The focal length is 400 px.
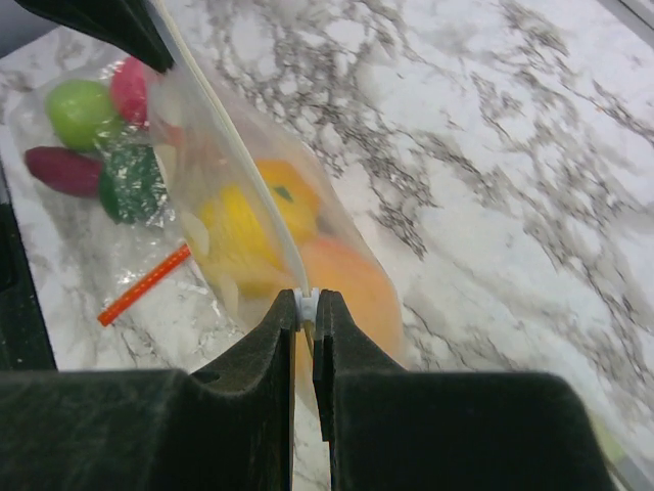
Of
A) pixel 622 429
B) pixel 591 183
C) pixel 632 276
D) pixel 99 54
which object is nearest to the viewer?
pixel 622 429

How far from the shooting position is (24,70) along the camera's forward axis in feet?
1.793

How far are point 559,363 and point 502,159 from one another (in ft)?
0.654

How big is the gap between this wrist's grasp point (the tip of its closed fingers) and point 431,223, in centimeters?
27.0

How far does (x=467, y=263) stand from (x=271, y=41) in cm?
35.6

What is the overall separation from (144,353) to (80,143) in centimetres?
23.6

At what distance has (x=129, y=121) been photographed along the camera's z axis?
43.2 centimetres

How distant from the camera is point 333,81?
1.516 feet

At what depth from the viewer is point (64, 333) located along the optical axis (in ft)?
1.371

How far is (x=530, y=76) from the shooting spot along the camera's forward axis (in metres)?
0.426

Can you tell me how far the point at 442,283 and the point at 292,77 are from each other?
29.4 centimetres

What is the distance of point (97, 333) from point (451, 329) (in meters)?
0.353

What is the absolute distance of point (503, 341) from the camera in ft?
1.153

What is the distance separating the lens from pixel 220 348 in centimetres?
38.9

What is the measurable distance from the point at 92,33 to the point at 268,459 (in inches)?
8.17

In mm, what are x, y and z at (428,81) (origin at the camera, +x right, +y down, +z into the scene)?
(110, -183, 443)

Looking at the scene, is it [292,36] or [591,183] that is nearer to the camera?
[591,183]

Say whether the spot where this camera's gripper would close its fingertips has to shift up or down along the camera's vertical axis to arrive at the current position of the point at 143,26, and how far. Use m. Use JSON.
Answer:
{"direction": "up", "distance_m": 0.114}

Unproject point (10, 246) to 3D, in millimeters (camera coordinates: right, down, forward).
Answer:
(-371, -2, 463)

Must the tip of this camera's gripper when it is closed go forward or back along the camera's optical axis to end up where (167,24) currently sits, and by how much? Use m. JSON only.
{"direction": "forward", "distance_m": 0.026}

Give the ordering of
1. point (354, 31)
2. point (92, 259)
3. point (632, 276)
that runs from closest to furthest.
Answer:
point (632, 276), point (92, 259), point (354, 31)

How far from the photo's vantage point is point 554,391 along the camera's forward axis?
0.110 feet

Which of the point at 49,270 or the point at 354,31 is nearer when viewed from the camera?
the point at 49,270

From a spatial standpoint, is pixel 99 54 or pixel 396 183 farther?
pixel 99 54

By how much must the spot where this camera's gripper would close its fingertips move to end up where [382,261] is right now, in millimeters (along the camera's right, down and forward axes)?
(59, -5, 241)

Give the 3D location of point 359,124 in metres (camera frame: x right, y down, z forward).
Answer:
(0.033, -0.134, 0.440)

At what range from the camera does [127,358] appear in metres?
0.400
